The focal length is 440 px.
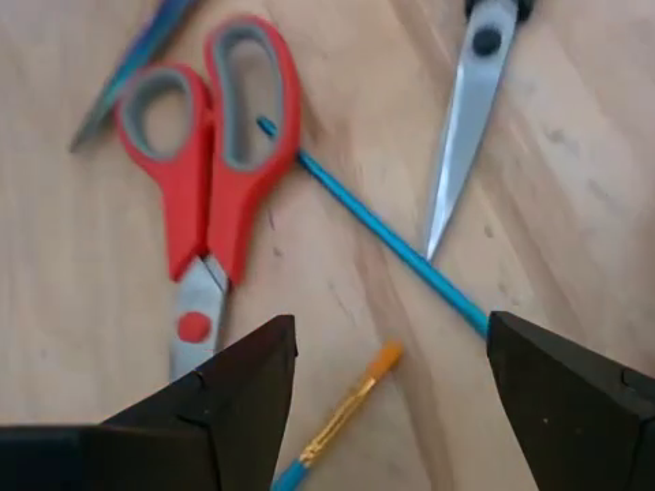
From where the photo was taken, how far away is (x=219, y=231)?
0.481 ft

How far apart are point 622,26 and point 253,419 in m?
0.17

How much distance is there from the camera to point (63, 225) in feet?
0.57

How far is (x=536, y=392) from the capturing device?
8.1 cm

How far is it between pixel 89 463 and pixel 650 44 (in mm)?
188

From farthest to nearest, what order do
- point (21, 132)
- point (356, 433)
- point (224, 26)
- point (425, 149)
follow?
point (21, 132) > point (224, 26) > point (425, 149) > point (356, 433)

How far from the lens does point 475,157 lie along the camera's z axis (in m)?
0.14

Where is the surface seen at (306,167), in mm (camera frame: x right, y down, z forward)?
(-7, -27, 154)

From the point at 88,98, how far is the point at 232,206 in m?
0.10

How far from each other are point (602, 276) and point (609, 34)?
8.8cm

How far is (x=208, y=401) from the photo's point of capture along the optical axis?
0.211 ft

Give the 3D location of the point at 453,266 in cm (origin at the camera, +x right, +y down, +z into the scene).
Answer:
(3.9, 0.6, 13.4)

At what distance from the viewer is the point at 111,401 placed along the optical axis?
144 millimetres

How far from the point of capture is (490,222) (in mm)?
135

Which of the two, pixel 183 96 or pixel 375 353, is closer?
pixel 375 353

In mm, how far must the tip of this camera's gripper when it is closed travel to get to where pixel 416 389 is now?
28

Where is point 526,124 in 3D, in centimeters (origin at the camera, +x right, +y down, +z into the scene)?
(6.6, -4.0, 14.4)

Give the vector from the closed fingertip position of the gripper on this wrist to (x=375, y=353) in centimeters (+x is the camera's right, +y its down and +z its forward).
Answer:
(-0.1, 1.2, 2.2)

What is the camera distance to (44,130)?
19.1 centimetres

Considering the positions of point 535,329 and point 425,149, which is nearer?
point 535,329

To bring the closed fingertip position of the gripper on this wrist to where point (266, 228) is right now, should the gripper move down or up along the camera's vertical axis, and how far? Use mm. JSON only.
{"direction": "up", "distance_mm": 26}

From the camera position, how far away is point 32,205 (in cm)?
17.9

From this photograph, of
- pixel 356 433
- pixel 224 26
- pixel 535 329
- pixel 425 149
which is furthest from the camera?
pixel 224 26

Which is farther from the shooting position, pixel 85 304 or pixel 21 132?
pixel 21 132

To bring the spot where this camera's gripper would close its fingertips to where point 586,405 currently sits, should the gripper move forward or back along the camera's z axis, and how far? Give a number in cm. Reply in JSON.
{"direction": "back", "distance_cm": 4.2}

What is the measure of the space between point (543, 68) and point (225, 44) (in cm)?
11.7

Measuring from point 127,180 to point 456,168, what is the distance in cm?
12.2
